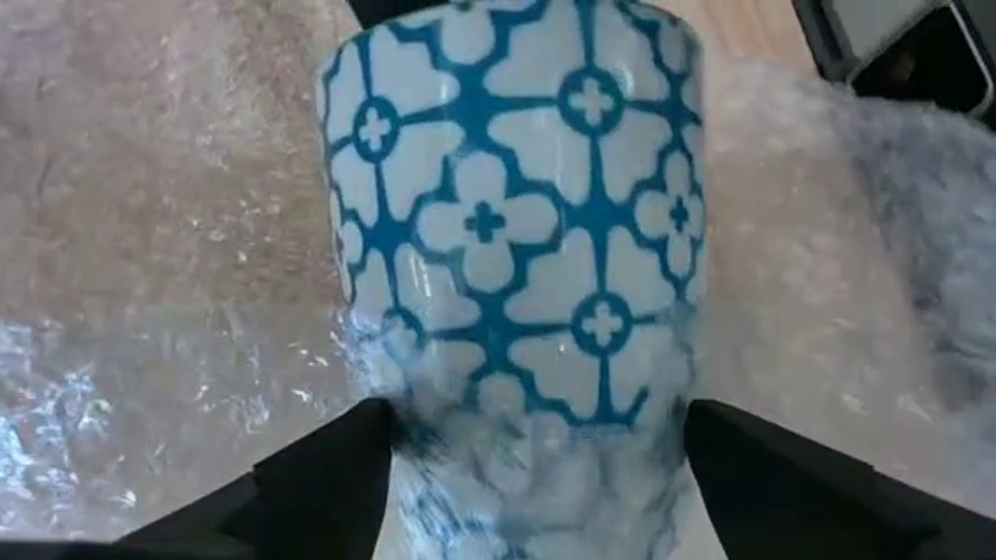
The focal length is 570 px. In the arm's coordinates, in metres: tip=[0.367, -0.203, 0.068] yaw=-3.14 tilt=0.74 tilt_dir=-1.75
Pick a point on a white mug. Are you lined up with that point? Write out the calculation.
White mug: at (514, 229)
Where the gripper would land if lowered straight down: (543, 422)
Offset right in the picture ≈ -0.011 m
Offset up in the picture ≈ 0.025 m
Picture right, in the arm's axes = (cos(yaw), sin(yaw)) = (cos(-3.14), sin(-3.14)) = (-1.000, -0.002)
Picture up, in the arm's axes = (-sin(yaw), cos(yaw)) = (0.002, -1.000)
Move = offset right * picture right + offset up * picture up = -0.011 * (-1.000, -0.002) + 0.025 * (0.002, -1.000) = (0.011, -0.025) m
New position = tip + move = (0.367, -0.203) + (0.011, -0.025) = (0.378, -0.228) m
Distance to move = sqrt(0.011^2 + (-0.025)^2) = 0.027 m
Lined up (within 0.02 m)? 0.027 >= 0.02, so no
